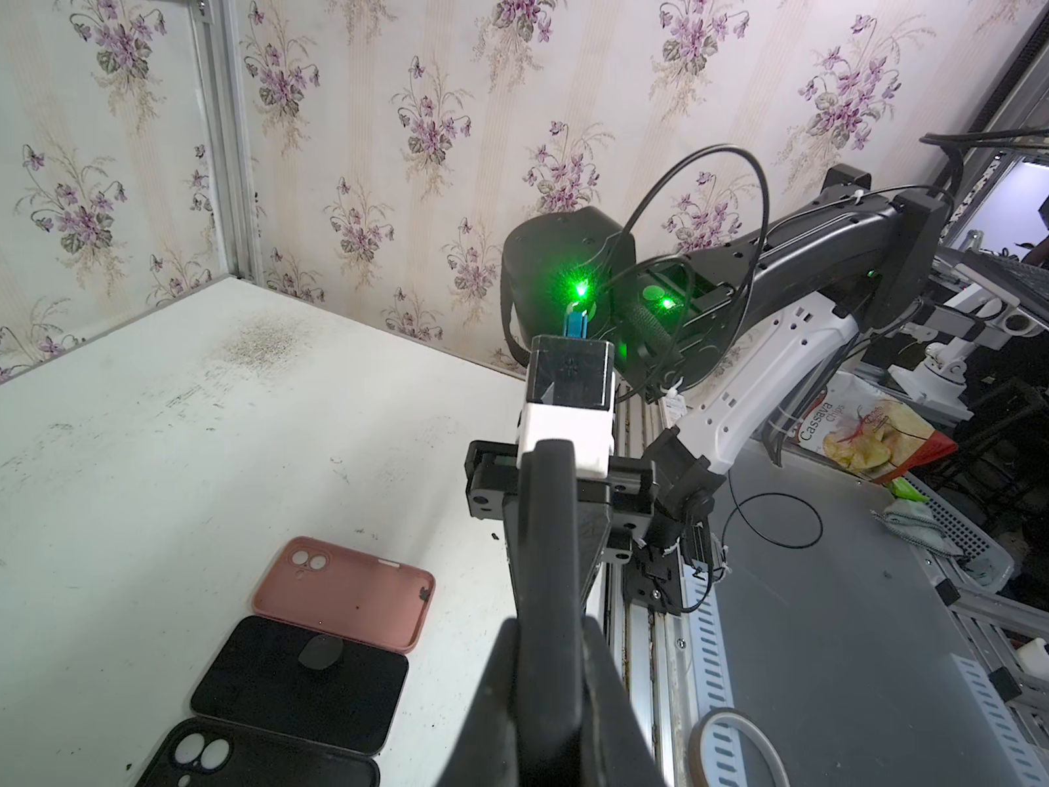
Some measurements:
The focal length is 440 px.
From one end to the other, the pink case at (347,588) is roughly 154 millimeters.
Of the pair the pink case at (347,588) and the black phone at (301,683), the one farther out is the pink case.
